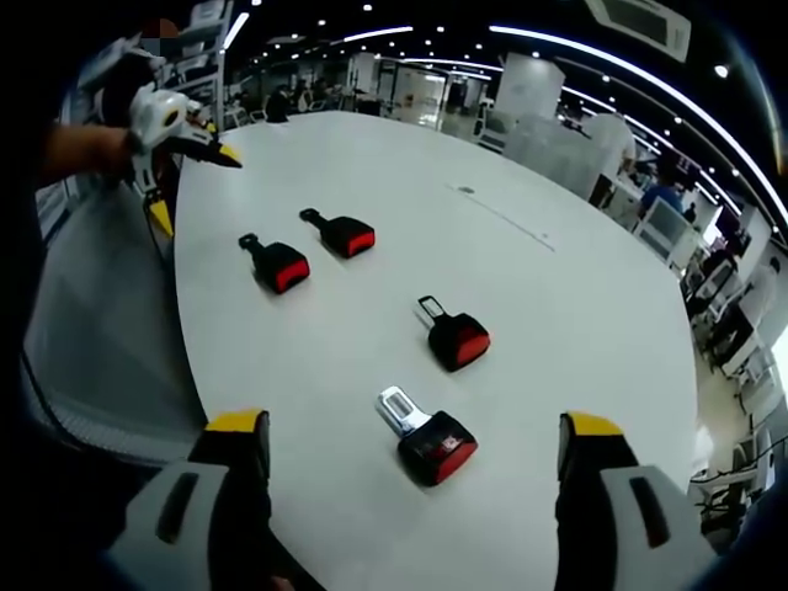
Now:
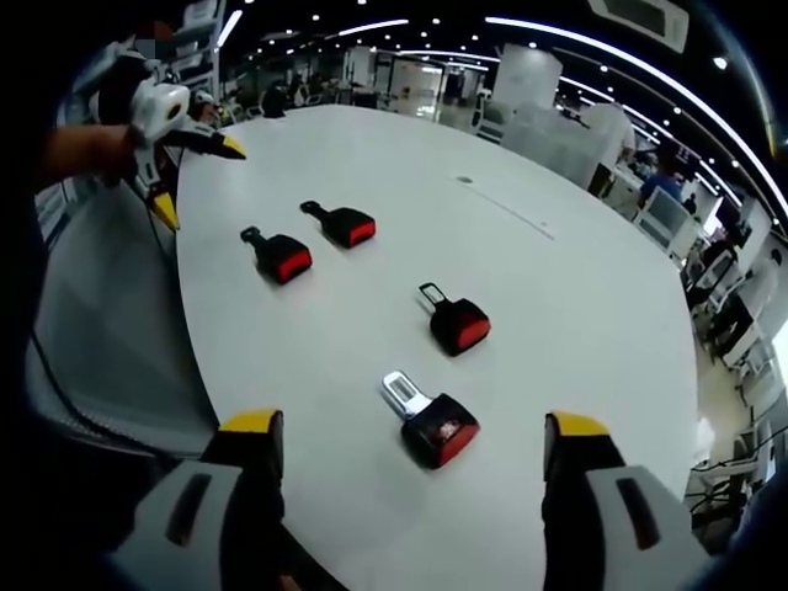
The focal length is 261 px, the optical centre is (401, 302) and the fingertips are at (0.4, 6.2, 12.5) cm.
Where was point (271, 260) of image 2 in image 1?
[269, 268]
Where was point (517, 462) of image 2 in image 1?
[517, 479]
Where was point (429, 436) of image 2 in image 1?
[426, 454]
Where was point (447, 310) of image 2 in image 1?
[446, 325]
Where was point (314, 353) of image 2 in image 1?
[309, 365]
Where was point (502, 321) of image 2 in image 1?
[503, 336]
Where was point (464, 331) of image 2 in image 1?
[463, 347]
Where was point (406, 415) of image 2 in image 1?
[403, 432]
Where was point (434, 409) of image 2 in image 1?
[431, 426]
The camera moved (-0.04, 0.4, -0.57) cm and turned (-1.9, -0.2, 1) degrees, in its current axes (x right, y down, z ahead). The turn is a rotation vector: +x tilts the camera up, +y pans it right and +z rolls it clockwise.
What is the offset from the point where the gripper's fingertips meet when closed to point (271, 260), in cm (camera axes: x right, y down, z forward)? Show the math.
Match in image 1: (269, 268)
Lens distortion: small
With the camera's turn undone = (269, 268) rotated by (1.9, 0.2, -1) degrees = (269, 262)
Disparity in x = 269 - 271 = -2 px, too small to triangulate
Depth by eye ≈ 26.3 cm
Right of the camera ≈ -14.5 cm
Down from the camera ≈ -4.6 cm
From the fingertips = (right, down, depth) - fingertips = (-14.5, -4.6, 26.3) - (0.4, 6.2, 12.5) = (-14.9, -10.8, 13.8) cm
If I closed now, would that point be between the fingertips? no
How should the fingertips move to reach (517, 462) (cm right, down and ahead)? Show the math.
Match in image 1: (517, 479)
Lens distortion: too large to triangulate
Depth by eye ≈ 18.0 cm
Right of the camera ≈ 10.1 cm
Down from the camera ≈ 14.0 cm
From the fingertips = (right, down, depth) - fingertips = (10.1, 14.0, 18.0) - (0.4, 6.2, 12.5) = (9.7, 7.8, 5.5) cm
If I closed now, would that point be between the fingertips? no
